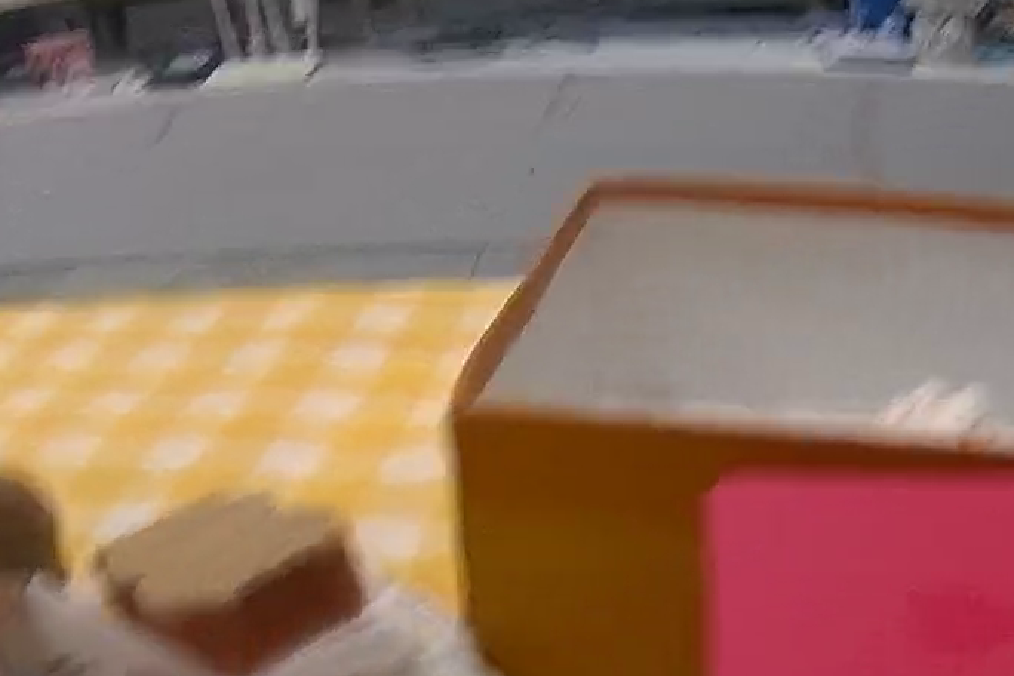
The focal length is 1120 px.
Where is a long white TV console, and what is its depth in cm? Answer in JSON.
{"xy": [392, 148], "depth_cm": 181.1}
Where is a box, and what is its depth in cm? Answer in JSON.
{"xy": [696, 335], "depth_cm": 51.7}
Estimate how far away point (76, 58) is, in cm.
203.3
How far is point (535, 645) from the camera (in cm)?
37.5
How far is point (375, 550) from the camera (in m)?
0.461
